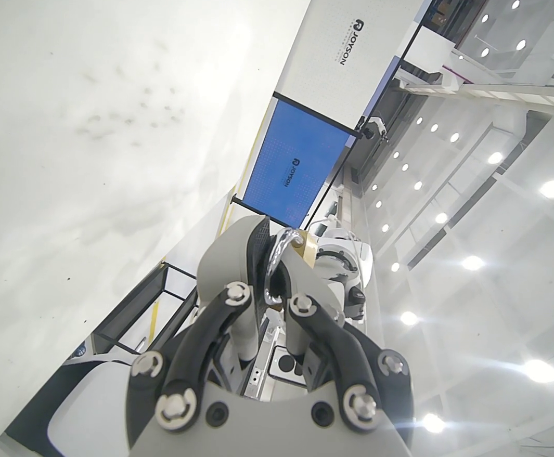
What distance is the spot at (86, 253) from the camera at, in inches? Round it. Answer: It's roughly 8 inches from the lens.
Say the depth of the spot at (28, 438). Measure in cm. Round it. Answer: Around 34 centimetres.
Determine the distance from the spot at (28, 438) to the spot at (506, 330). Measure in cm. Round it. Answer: My estimate is 947 centimetres.
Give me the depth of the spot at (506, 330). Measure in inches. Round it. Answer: About 252 inches.
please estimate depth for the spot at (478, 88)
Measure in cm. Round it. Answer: 862 centimetres.
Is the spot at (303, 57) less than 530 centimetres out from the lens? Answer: Yes.
